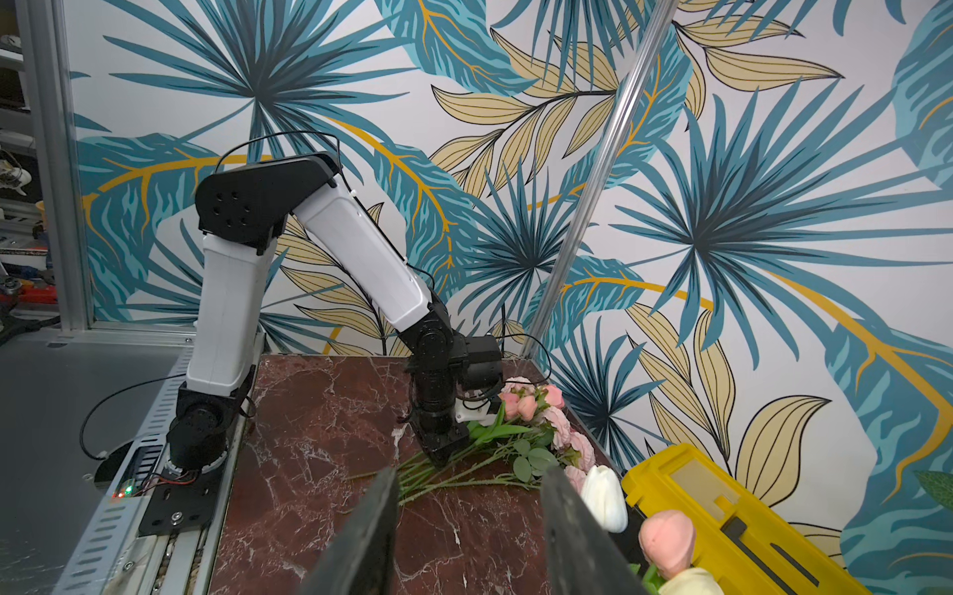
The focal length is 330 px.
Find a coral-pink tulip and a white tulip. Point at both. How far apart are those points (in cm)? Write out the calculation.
Coral-pink tulip: pixel (666, 534), depth ≈ 24.4 cm
White tulip: pixel (603, 499), depth ≈ 25.6 cm
Difference in the image plane ≈ 4.5 cm
Depth difference = 25.6 - 24.4 = 1.2 cm
Total distance = √(difference in the image plane² + depth difference²) = √(4.5² + 1.2²) = 4.7 cm
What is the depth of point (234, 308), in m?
0.385
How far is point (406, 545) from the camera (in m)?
0.473
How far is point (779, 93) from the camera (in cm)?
57.0
